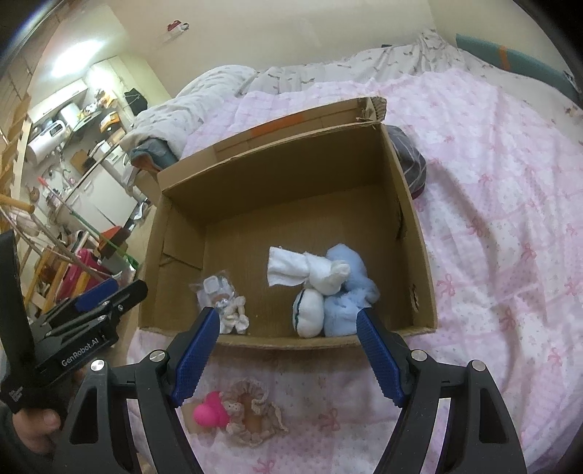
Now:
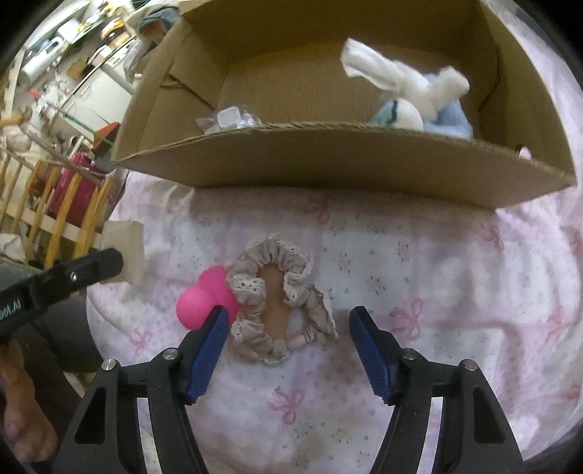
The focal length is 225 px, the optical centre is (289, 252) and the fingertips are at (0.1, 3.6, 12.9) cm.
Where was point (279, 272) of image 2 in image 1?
[250, 398]
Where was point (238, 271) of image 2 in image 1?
[226, 399]
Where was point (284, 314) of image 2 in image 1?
[256, 419]
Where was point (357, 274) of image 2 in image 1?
[296, 396]
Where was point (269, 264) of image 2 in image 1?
[244, 394]
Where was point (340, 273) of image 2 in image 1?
[287, 396]
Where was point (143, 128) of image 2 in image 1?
[154, 304]
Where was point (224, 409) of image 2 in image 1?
[227, 472]
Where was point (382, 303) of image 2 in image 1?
[312, 411]
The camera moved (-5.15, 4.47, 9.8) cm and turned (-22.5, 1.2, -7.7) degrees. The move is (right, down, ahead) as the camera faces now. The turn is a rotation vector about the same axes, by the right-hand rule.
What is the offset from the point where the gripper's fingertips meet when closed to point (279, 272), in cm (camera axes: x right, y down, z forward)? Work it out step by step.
Same point in image 1: (250, 398)
Lens distortion: too large to triangulate
Estimated depth ≈ 12.8 cm
Right of the camera = (x − centre x) × depth ÷ focal length = (279 − 289) × 12.8 ÷ 225 = -0.6 cm
Down from the camera = (y − centre y) × depth ÷ focal length = (272 − 252) × 12.8 ÷ 225 = 1.1 cm
Offset = (right, down, depth) − fingertips = (-0.6, 1.1, 12.8) − (0.1, 3.6, 12.9) = (-0.7, -2.5, -0.1) cm
Between the fingers? no
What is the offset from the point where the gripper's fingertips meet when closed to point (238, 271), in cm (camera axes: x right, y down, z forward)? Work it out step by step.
Same point in image 1: (226, 399)
Lens distortion: too large to triangulate
Estimated depth ≈ 11.5 cm
Right of the camera = (x − centre x) × depth ÷ focal length = (238 − 289) × 11.5 ÷ 225 = -2.6 cm
Down from the camera = (y − centre y) × depth ÷ focal length = (271 − 252) × 11.5 ÷ 225 = 1.0 cm
Offset = (right, down, depth) − fingertips = (-2.6, 1.0, 11.5) − (0.1, 3.6, 12.9) = (-2.7, -2.6, -1.4) cm
Between the fingers? no
